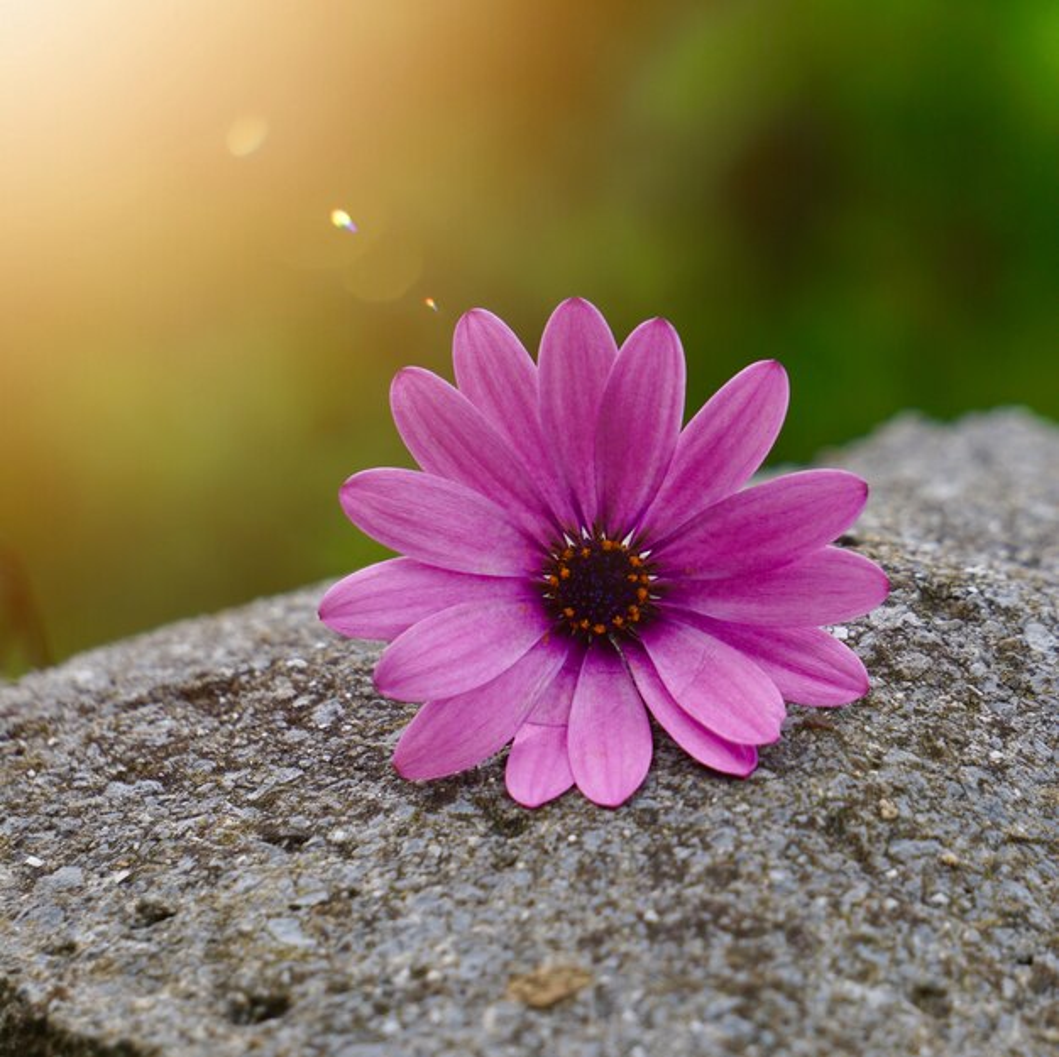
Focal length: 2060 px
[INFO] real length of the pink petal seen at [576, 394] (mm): 25
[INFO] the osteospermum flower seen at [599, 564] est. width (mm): 57
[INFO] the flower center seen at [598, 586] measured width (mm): 12
